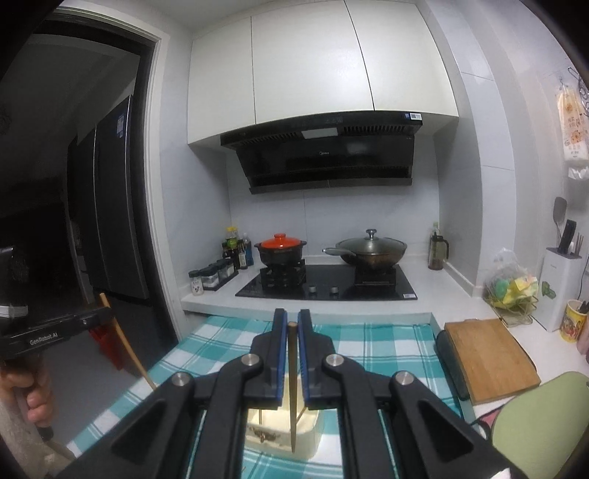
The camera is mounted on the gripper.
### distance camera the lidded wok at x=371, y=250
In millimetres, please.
About 858 mm from the camera.

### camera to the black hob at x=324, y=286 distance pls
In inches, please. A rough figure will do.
38 in or so.

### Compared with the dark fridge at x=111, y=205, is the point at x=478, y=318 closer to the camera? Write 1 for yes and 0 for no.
1

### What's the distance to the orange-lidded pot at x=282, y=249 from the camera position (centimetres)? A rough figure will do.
I'd say 100 cm.

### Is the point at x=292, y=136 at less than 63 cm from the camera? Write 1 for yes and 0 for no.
0

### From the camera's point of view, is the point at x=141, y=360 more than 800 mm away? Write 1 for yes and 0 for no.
1

